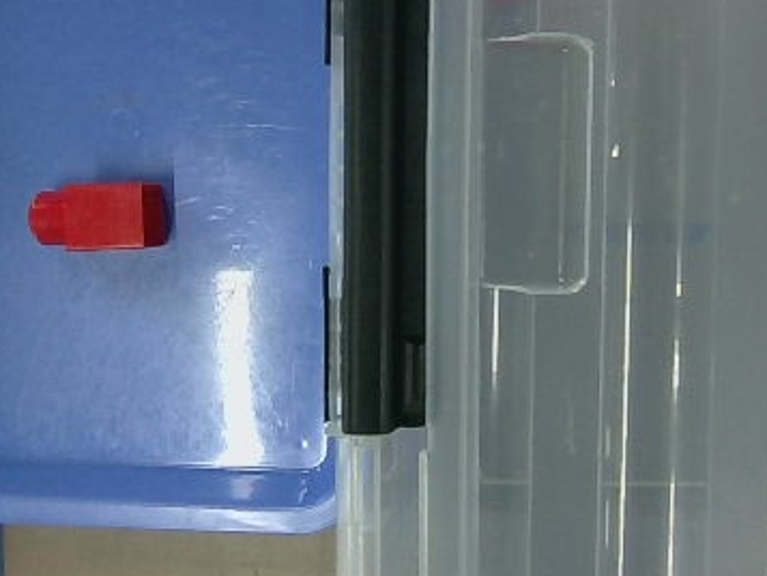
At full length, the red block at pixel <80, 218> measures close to 2.4 in.
